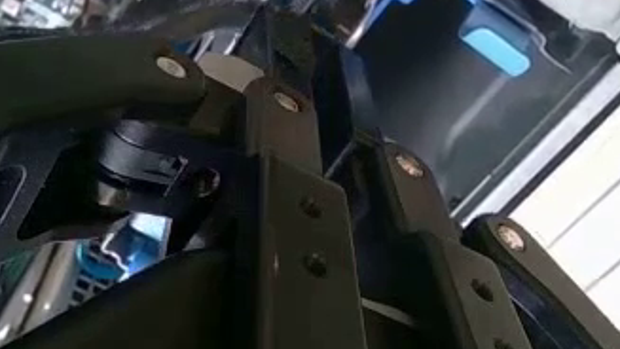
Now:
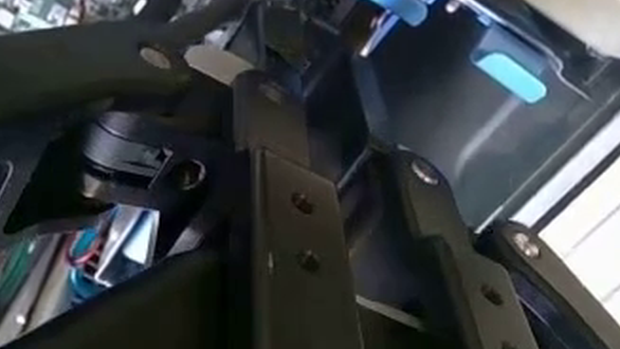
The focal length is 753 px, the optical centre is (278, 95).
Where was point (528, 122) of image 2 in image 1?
[513, 96]
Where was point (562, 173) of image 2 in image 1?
[545, 143]
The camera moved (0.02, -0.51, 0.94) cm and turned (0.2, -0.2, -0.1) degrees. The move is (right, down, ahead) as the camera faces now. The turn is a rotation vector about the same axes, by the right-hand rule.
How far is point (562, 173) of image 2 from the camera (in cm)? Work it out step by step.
Same point in image 1: (545, 143)
Lens distortion: small
Corrected for the turn = (545, 143) rotated by (-0.2, 0.2, 0.1) degrees = (548, 146)
Disparity in y = 146 - 173 = -27 px
Pixels from centre = 146 - 95 = 51 px
Depth = (focal length * move down - pixels from centre * move ahead) / disparity = (753 * (-0.51) - 51 * 0.94) / (-27) = (-384.03 - 47.94) / (-27) = -431.97 / (-27) = 16.0 cm
